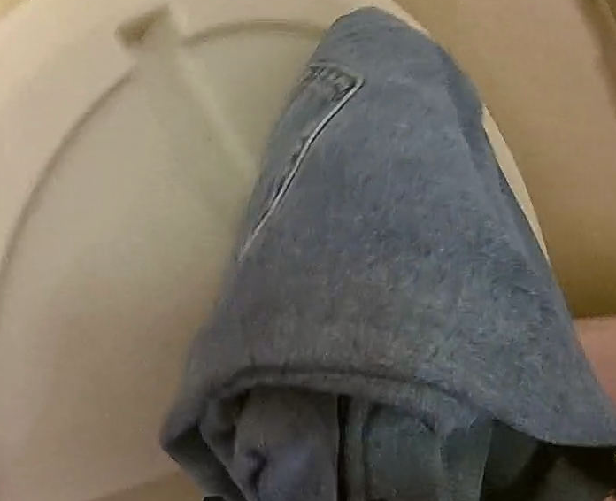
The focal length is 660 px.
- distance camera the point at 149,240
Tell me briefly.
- The depth of the point at 149,240 is 0.230m.
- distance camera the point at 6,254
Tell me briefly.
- The depth of the point at 6,254 is 0.185m.
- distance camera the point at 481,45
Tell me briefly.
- The depth of the point at 481,45 is 0.498m.
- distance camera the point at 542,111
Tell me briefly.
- The depth of the point at 542,111 is 0.516m.
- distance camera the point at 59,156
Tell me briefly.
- The depth of the point at 59,156 is 0.203m.
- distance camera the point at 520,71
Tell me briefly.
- The depth of the point at 520,71 is 0.500m.
